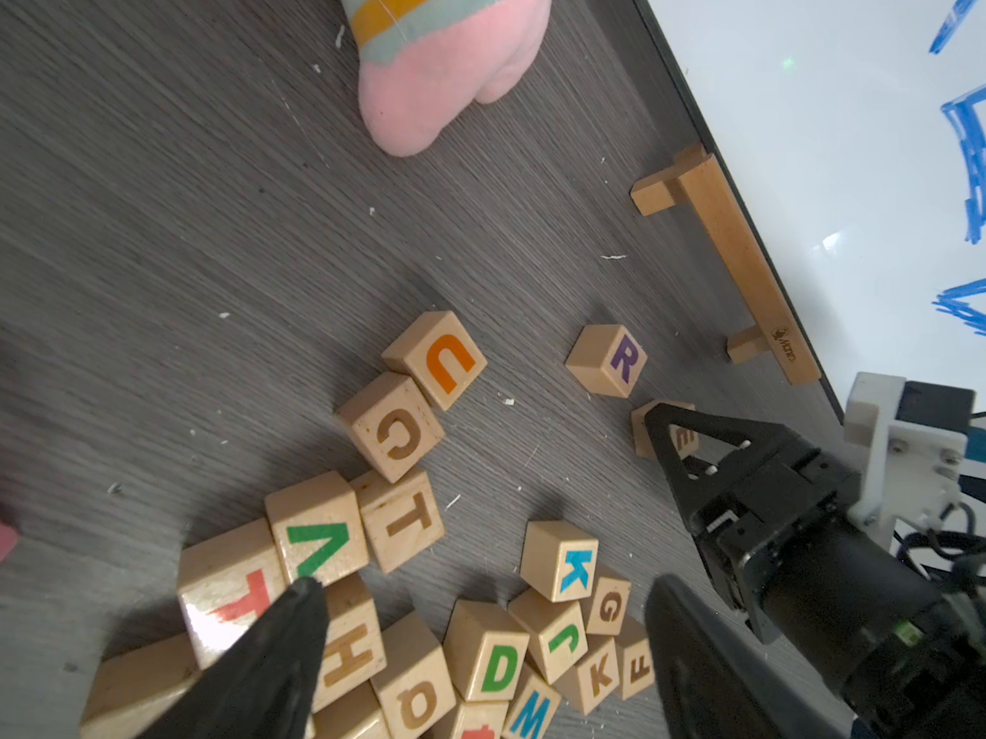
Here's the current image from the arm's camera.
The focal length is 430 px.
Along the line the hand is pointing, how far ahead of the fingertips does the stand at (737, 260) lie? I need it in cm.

20.1 centimetres.

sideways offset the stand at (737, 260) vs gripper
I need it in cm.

Right by 16.1 centimetres.

